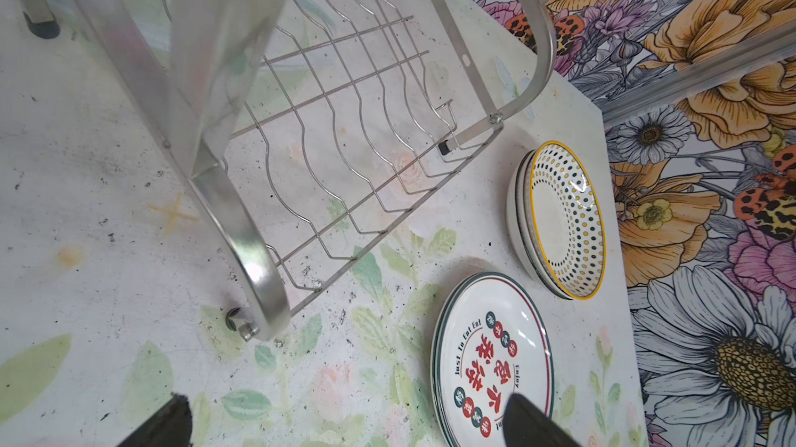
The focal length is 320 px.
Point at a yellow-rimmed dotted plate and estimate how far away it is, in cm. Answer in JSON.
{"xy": [566, 216], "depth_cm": 48.8}
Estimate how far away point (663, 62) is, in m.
0.631
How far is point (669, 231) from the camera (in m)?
0.644
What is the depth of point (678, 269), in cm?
62.1
